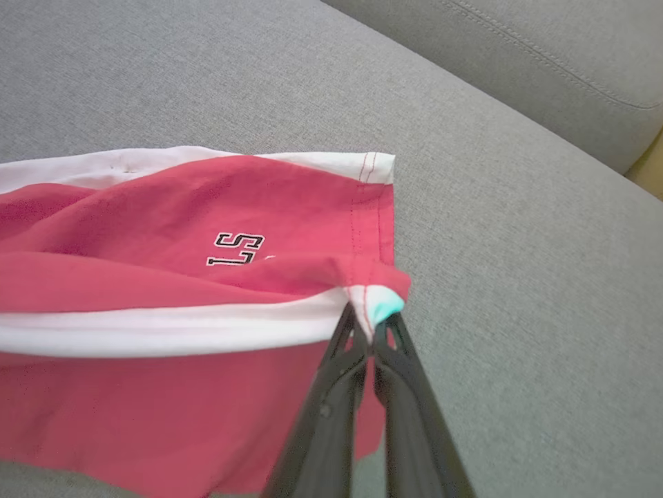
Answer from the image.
Q: From the camera's point of view, is the spot at (97, 250) or the stitched back cushion at pixel (543, 62) farther away? Format: JSON
A: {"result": "stitched back cushion at pixel (543, 62)"}
Q: depth of the spot at (576, 104)
I need it in inches. Format: JSON
A: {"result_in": 14.3}
Q: how far away is the spot at (97, 250) from the stitched back cushion at pixel (543, 62)
I need it in inches. Format: JSON
A: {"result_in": 17.9}
Q: How far away from the viewer does the spot at (139, 411) sit? I need it in inches. Format: JSON
A: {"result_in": 6.8}
Q: distance camera the spot at (456, 43)
I need it in inches. Format: JSON
A: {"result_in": 15.6}
Q: How far off is the spot at (456, 43) from the spot at (77, 179)? I need it in inches. Format: JSON
A: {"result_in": 15.6}
